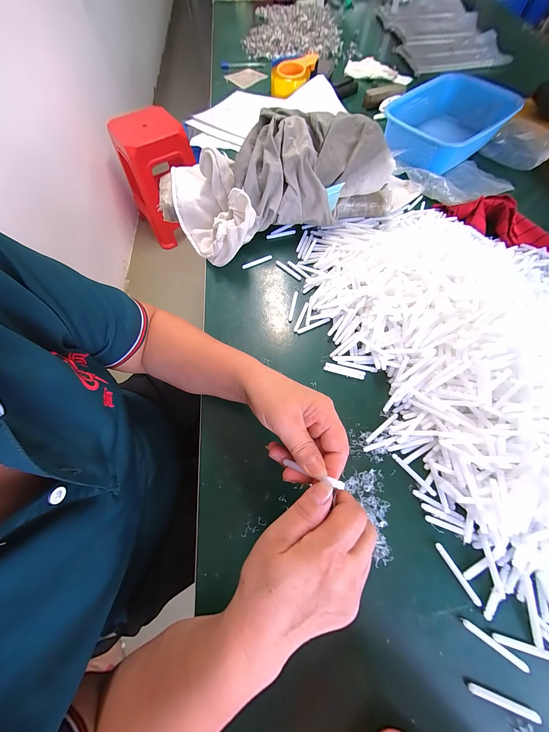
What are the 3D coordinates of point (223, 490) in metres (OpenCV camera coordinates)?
(-0.064, 0.153, 0.290)

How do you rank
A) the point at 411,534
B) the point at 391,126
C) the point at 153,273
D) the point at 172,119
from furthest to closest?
the point at 153,273 > the point at 172,119 > the point at 391,126 > the point at 411,534

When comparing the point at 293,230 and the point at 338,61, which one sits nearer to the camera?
the point at 293,230

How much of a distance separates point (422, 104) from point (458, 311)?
2.119 ft

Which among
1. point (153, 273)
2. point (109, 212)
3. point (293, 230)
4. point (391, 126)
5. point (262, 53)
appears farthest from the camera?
point (153, 273)

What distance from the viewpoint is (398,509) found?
28.6 centimetres

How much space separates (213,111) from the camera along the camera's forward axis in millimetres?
610

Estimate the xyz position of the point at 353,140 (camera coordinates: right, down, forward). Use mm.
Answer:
(131, -379, 399)

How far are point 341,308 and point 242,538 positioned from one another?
34.1 centimetres

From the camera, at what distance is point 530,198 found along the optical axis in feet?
1.95

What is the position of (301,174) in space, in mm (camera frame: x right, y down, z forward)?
(43, -310, 383)

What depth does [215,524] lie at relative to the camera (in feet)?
0.91

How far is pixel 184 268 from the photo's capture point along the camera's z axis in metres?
1.50

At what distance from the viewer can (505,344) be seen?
29.9 cm

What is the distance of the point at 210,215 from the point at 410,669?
66.1 cm

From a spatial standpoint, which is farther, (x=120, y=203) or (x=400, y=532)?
(x=120, y=203)

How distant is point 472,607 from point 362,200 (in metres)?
0.61

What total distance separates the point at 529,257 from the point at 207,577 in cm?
69.3

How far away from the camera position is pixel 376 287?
0.37 metres

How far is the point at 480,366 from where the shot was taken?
0.991 feet

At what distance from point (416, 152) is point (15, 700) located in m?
0.88

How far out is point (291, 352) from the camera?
36.7 cm

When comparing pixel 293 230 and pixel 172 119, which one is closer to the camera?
pixel 293 230
